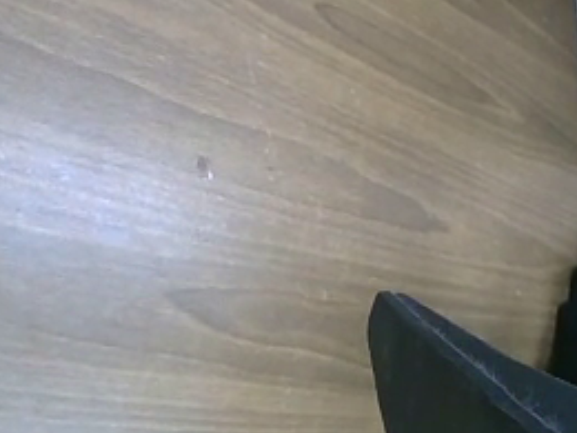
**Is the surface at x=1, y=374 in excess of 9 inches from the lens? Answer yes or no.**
yes

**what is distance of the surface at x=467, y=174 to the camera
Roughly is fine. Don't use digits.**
twenty inches

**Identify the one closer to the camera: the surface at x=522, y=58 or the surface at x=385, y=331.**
the surface at x=385, y=331

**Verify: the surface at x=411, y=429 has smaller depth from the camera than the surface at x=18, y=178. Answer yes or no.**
yes

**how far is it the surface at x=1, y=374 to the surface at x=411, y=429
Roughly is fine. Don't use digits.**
nine inches

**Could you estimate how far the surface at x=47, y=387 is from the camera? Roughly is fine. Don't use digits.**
thirteen inches

